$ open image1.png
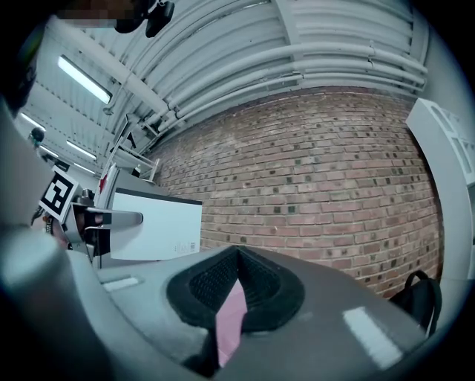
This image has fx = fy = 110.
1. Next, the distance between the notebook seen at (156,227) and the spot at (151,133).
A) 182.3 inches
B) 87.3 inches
B
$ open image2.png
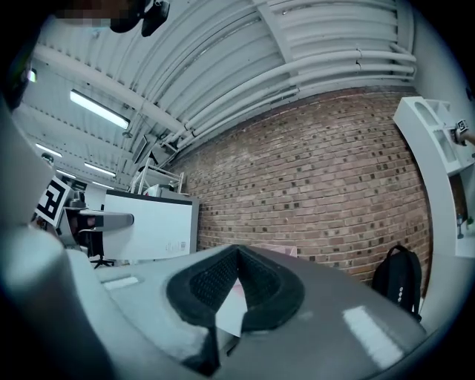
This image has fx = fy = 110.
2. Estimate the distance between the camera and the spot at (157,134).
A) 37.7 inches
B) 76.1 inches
B
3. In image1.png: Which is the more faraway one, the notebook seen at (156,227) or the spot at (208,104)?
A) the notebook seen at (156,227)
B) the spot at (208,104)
B
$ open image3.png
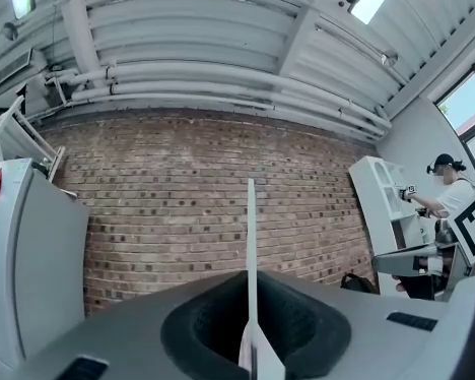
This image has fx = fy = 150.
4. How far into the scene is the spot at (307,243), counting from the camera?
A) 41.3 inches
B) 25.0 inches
A
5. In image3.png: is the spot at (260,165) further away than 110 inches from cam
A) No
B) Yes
A
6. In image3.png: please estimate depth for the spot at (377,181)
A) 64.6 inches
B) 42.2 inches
B
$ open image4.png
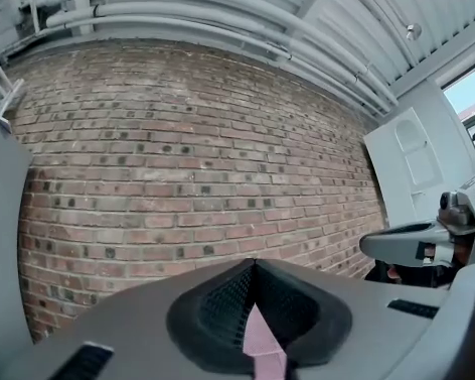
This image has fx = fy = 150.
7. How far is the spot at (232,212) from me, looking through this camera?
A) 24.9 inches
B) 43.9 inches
A
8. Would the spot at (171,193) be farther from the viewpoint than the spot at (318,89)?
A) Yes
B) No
B
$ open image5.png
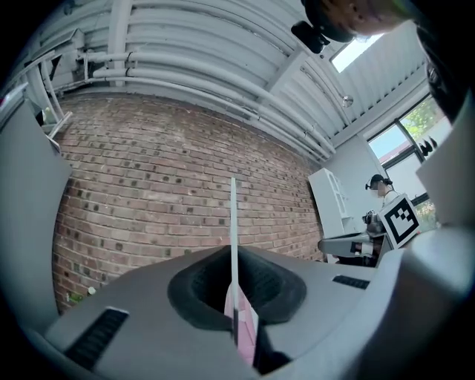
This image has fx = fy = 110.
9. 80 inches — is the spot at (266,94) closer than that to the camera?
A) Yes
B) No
A
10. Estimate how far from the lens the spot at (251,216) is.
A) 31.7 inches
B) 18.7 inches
A
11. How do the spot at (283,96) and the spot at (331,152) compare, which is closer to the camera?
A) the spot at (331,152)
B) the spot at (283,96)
B
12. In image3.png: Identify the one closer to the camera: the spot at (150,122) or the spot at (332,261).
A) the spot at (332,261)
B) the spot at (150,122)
A
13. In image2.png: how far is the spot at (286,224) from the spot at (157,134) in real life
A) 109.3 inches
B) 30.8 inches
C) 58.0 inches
A
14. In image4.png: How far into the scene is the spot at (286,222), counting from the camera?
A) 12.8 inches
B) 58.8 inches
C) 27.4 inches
C
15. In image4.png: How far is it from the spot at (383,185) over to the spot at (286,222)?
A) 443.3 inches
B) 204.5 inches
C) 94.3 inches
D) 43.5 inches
D
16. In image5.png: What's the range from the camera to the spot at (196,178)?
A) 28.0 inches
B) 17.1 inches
A
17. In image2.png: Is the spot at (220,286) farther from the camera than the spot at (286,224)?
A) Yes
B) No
B
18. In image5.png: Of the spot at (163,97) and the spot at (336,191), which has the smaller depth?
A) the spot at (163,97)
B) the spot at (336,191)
A
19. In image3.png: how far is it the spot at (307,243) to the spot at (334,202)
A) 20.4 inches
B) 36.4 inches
A
